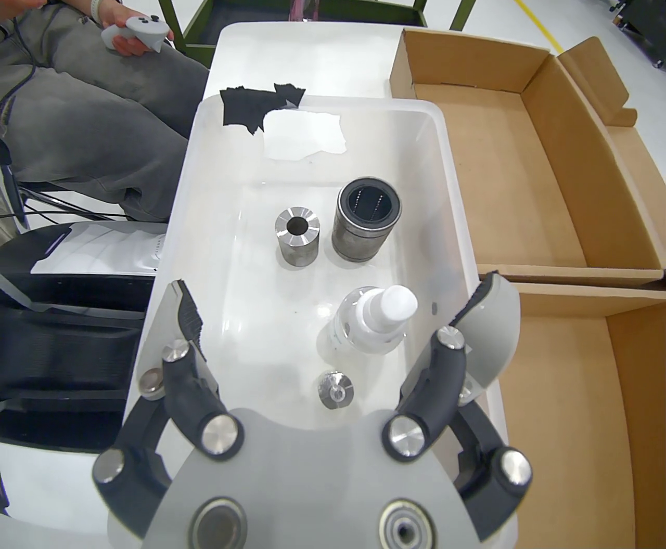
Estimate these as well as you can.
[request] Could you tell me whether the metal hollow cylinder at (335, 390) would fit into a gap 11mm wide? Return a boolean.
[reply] False
